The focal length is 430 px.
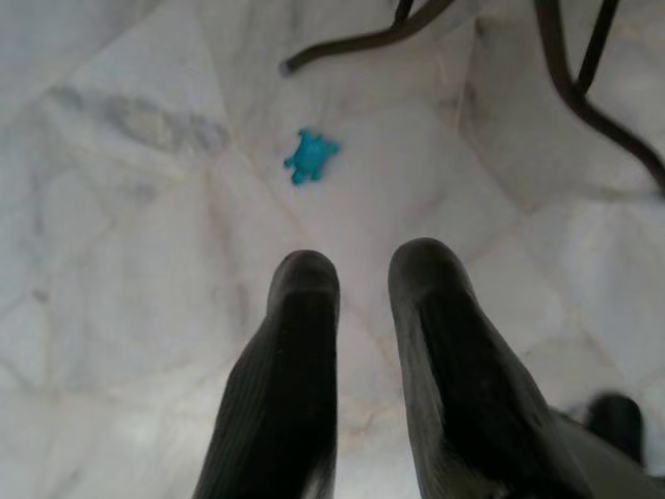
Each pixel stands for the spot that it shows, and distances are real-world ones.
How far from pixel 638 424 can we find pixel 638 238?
0.244 meters

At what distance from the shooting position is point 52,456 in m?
0.653

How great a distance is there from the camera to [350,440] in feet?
1.935

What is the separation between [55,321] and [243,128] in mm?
441

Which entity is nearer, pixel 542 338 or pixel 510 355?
pixel 510 355

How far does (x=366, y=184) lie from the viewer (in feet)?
2.079

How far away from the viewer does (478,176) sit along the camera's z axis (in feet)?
2.012

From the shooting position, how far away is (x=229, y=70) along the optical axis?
27.72 inches

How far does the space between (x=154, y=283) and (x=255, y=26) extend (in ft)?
1.500

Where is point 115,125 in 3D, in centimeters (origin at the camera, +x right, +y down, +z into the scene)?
(-38.3, -21.4, 73.8)

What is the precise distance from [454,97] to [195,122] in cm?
41.6

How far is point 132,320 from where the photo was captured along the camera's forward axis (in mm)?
664

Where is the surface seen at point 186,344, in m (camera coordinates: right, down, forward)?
(-0.225, 0.149, 0.643)

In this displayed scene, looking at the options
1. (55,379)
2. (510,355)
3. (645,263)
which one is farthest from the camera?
(55,379)

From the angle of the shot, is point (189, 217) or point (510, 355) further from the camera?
point (189, 217)

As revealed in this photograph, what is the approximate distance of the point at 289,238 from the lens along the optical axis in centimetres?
64.2

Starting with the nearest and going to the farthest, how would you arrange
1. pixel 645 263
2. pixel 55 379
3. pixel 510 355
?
pixel 510 355 < pixel 645 263 < pixel 55 379

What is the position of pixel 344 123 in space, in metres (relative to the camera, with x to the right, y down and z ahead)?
(0.016, -0.192, 0.653)

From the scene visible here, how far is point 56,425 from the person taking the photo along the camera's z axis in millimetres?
658

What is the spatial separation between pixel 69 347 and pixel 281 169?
44.4 centimetres

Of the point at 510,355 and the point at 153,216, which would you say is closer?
the point at 510,355

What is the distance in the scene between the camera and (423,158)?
62.8cm

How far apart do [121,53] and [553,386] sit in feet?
2.954
